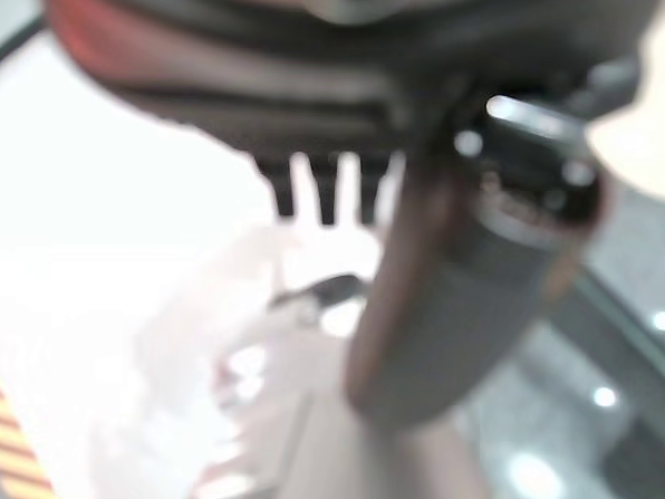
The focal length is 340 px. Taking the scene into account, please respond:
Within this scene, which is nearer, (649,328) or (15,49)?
(649,328)

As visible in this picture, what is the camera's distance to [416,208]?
0.06 meters

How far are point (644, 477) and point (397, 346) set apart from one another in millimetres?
337

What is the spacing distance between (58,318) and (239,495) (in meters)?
0.56

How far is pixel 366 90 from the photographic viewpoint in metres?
0.05

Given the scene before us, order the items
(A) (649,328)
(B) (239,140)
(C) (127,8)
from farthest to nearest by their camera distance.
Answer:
(A) (649,328), (B) (239,140), (C) (127,8)

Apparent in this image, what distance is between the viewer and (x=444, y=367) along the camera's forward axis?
0.07 meters

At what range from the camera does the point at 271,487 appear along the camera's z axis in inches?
5.83

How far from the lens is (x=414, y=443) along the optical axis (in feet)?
0.38

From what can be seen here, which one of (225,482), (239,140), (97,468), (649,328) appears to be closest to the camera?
(239,140)

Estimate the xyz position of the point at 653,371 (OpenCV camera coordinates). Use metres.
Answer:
(0.268, 0.101, 0.262)

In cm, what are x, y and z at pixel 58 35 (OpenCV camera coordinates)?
(-3.7, -2.9, 4.8)

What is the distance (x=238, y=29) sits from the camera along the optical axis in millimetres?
42

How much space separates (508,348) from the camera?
0.213ft

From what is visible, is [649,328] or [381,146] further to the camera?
[649,328]

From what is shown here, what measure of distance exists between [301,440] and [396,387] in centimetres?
8.4

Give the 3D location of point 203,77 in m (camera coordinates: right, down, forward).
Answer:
(-0.018, -0.024, 0.049)

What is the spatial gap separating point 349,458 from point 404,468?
0.77 inches

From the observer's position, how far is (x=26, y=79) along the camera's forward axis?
1.944 ft

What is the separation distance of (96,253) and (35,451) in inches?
12.36

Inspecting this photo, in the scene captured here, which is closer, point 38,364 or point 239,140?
point 239,140

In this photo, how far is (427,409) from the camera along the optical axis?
0.09 meters

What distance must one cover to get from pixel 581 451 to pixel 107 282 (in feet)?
2.12
